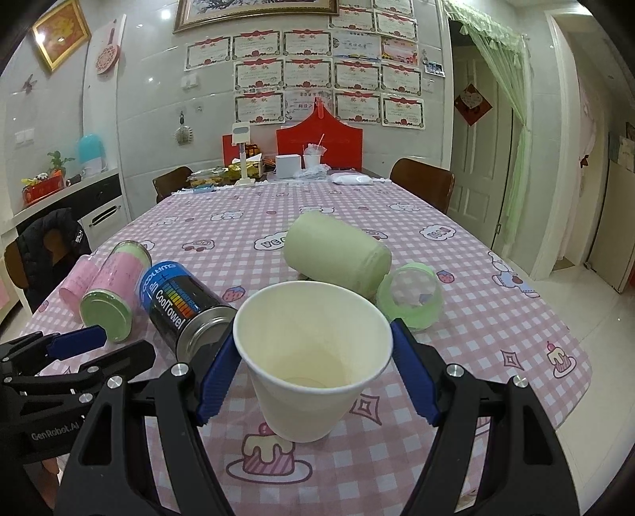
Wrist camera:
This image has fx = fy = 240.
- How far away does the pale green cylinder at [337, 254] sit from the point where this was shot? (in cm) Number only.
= 24.4
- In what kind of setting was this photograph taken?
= The photograph was taken indoors, in what appears to be a home with tiled walls and a table covered by a patterned cloth.
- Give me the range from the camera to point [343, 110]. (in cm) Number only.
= 117.1
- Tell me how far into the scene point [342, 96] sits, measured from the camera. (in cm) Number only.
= 113.1
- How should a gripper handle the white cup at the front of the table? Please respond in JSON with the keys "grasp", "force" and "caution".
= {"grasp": "close the jaws on opposite sides of the cup's outer wall", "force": "gentle", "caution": "keep the cup upright and avoid crushing its thin wall"}
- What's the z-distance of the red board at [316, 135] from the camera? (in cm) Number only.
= 104.3
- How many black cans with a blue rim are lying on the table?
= One can.
